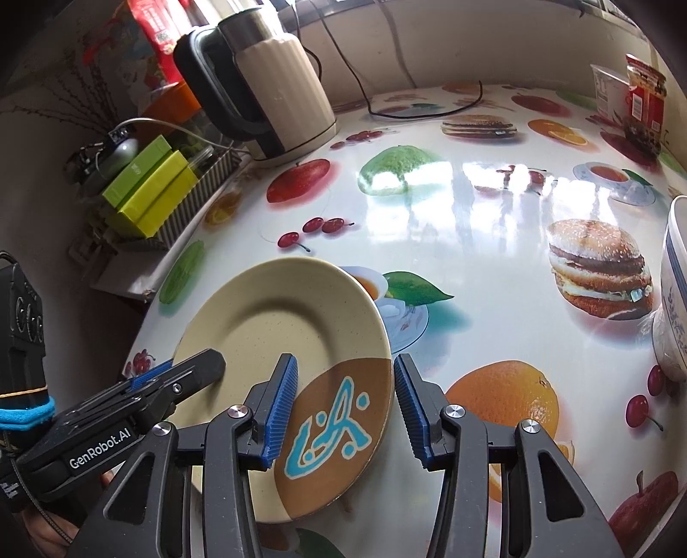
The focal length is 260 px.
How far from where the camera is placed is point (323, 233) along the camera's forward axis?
214 mm

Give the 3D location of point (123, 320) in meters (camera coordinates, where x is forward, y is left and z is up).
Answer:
(0.740, 0.836, -0.112)

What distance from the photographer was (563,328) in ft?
0.346

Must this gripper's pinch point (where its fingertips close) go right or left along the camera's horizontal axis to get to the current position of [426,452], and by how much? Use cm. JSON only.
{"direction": "right", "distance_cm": 2.4}

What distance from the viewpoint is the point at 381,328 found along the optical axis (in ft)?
0.361

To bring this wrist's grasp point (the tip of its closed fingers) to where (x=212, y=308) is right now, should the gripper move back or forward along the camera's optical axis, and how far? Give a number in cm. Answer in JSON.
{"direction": "forward", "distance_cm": 3.8}

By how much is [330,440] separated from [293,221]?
7.70 inches

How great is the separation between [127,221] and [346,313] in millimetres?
416

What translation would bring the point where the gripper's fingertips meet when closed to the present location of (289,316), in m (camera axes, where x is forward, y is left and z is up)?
(0.016, 0.031, 0.022)

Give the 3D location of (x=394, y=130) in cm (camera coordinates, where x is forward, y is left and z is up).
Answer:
(28.5, -6.5, 20.4)

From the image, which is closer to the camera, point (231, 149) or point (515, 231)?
point (515, 231)

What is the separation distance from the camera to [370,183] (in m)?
0.231

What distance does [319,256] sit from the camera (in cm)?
20.0

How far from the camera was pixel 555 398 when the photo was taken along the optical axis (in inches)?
3.55

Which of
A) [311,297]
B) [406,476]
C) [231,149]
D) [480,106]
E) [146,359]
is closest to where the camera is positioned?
[406,476]

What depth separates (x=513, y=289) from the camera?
130 mm

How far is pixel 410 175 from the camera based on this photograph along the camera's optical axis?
218 mm

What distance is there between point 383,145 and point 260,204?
157 millimetres

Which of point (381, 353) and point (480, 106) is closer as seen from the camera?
point (381, 353)

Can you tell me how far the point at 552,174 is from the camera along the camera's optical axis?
6.35 inches

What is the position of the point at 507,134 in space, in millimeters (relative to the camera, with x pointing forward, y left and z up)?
(210, -180, 171)

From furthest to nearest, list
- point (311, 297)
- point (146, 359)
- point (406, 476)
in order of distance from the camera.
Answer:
point (146, 359)
point (311, 297)
point (406, 476)

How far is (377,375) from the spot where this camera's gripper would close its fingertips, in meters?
0.030

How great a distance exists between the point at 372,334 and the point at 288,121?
0.308 metres

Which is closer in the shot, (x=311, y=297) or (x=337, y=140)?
(x=311, y=297)

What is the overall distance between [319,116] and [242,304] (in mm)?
287

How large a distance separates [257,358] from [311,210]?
15.2 centimetres
